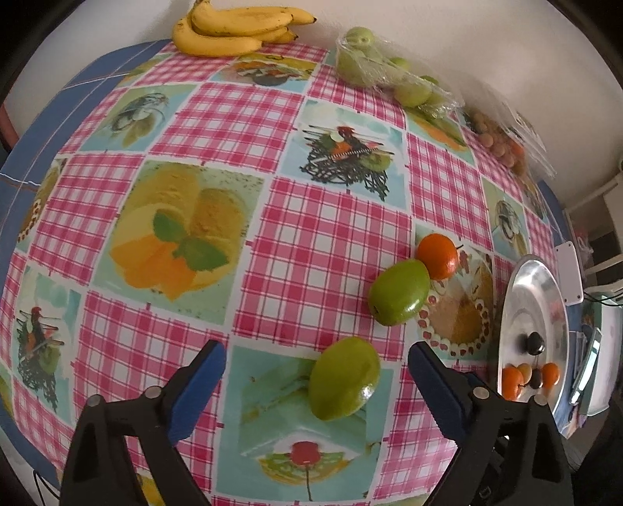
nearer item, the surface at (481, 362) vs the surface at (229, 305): the surface at (229, 305)
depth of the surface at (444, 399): 0.07 m
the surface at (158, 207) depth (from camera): 0.15 m
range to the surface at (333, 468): 0.13 m
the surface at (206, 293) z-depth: 0.14 m
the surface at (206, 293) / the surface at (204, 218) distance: 0.05 m
